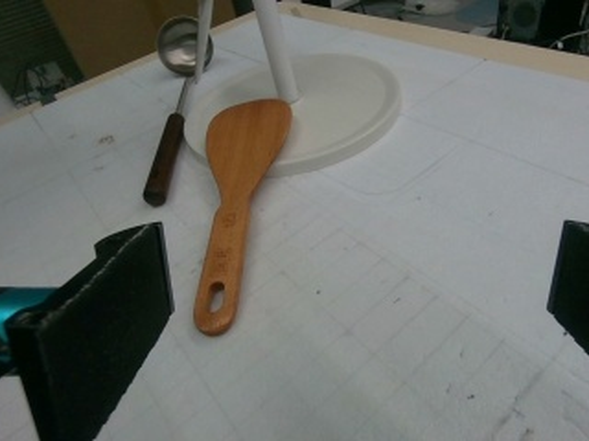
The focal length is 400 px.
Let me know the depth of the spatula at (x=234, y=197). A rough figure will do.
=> I'd estimate 28 cm.
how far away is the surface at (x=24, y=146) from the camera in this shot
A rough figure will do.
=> I'd say 46 cm.
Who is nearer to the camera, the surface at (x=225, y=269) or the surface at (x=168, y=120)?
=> The surface at (x=225, y=269) is closer.
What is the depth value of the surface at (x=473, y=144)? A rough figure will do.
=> I'd estimate 30 cm.
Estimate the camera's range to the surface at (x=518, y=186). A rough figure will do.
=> 26 cm.
